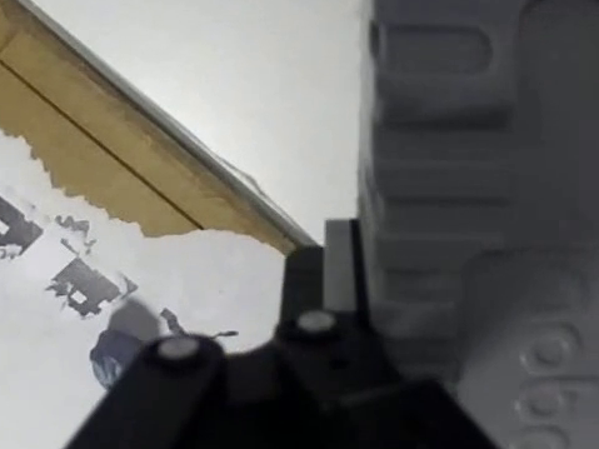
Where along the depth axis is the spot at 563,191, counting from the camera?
around 4.8 in

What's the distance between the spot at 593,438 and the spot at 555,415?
around 0.3 in

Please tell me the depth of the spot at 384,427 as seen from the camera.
around 3.8 in

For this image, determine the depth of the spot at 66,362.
around 17.7 in

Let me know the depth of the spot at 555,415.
around 5.3 in

